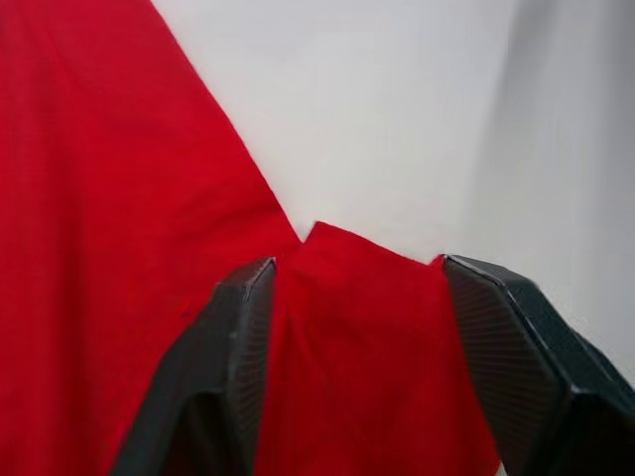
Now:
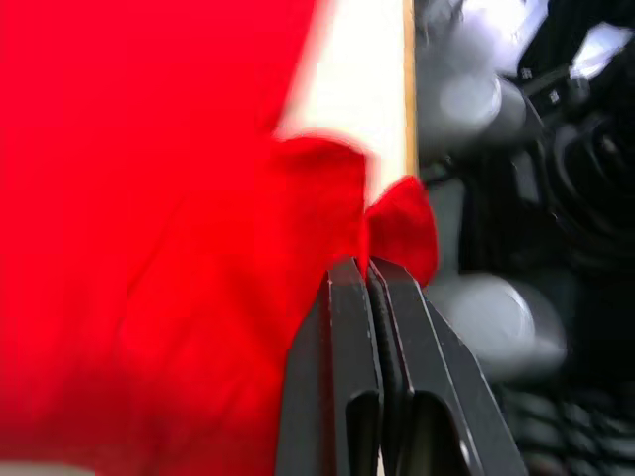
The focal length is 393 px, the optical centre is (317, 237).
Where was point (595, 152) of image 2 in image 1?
out of view
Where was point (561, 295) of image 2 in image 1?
out of view
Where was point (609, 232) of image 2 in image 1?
out of view
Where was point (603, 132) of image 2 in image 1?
out of view
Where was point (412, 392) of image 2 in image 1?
on the gripper
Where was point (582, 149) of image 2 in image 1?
out of view
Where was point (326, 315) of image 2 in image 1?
on the gripper
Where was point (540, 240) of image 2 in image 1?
out of view
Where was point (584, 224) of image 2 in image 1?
out of view
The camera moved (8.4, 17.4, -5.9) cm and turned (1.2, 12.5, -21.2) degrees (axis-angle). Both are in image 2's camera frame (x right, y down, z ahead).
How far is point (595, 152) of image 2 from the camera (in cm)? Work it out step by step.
In image 1: out of view, so can't triangulate
Estimated depth ≈ 28.8 cm
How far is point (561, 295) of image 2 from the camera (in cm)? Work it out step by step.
In image 1: out of view, so can't triangulate
Estimated depth ≈ 33.9 cm
